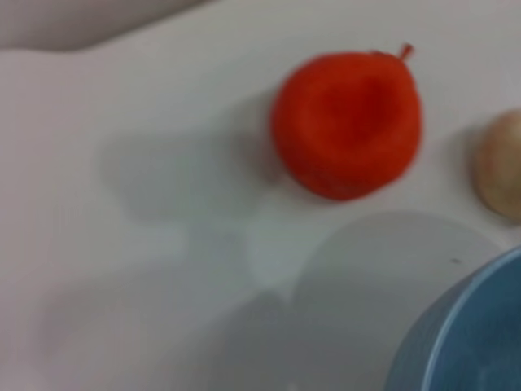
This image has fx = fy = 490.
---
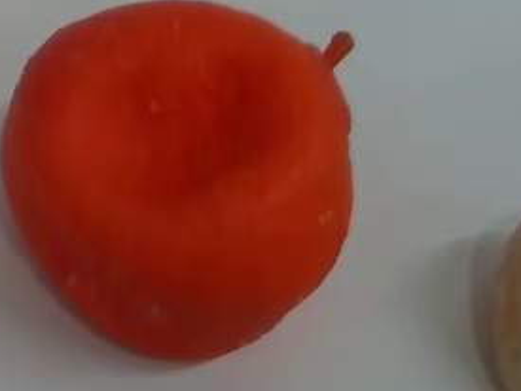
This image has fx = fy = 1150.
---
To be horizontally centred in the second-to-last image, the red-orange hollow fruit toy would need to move left.
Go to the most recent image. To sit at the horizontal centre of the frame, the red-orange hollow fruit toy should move right.
